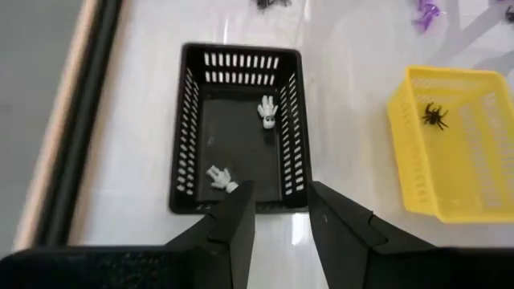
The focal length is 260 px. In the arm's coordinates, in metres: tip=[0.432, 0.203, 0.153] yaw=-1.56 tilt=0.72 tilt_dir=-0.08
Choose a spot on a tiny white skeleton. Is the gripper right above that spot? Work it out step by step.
Tiny white skeleton: at (267, 109)
Where the gripper would land: (263, 218)
Error right in the picture ~ 0.007 m
Error up in the picture ~ 0.114 m
Picture right, in the arm's axes = (cos(yaw), sin(yaw)) = (cos(-1.56), sin(-1.56)) = (0.011, -1.000)
Picture up, in the arm's axes = (-sin(yaw), cos(yaw)) = (1.000, 0.011)
Move = error right * picture right + error up * picture up = 0.007 * (0.011, -1.000) + 0.114 * (1.000, 0.011) = (0.114, -0.006) m
New position = tip + move = (0.432, 0.203) + (0.114, -0.006) = (0.546, 0.197) m
Distance to move = sqrt(0.114**2 + (-0.006)**2) = 0.114 m
Lined up (within 0.02 m)? 0.114 >= 0.02, so no
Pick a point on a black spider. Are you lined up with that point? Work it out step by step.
Black spider: at (432, 117)
Where the gripper would land: (263, 218)
Error right in the picture ~ 0.206 m
Error up in the picture ~ 0.121 m
Picture right, in the arm's axes = (cos(yaw), sin(yaw)) = (cos(-1.56), sin(-1.56)) = (0.011, -1.000)
Picture up, in the arm's axes = (-sin(yaw), cos(yaw)) = (1.000, 0.011)
Move = error right * picture right + error up * picture up = 0.206 * (0.011, -1.000) + 0.121 * (1.000, 0.011) = (0.123, -0.205) m
New position = tip + move = (0.432, 0.203) + (0.123, -0.205) = (0.555, -0.002) m
Distance to move = sqrt(0.123**2 + (-0.205)**2) = 0.239 m
Lined up (within 0.02 m)? 0.239 >= 0.02, so no
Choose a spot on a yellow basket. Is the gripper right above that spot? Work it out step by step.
Yellow basket: at (455, 160)
Where the gripper would land: (263, 218)
Error right in the picture ~ 0.224 m
Error up in the picture ~ 0.070 m
Picture right, in the arm's axes = (cos(yaw), sin(yaw)) = (cos(-1.56), sin(-1.56)) = (0.011, -1.000)
Picture up, in the arm's axes = (-sin(yaw), cos(yaw)) = (1.000, 0.011)
Move = error right * picture right + error up * picture up = 0.224 * (0.011, -1.000) + 0.070 * (1.000, 0.011) = (0.072, -0.223) m
New position = tip + move = (0.432, 0.203) + (0.072, -0.223) = (0.504, -0.020) m
Distance to move = sqrt(0.072**2 + (-0.223)**2) = 0.234 m
Lined up (within 0.02 m)? 0.234 >= 0.02, so no
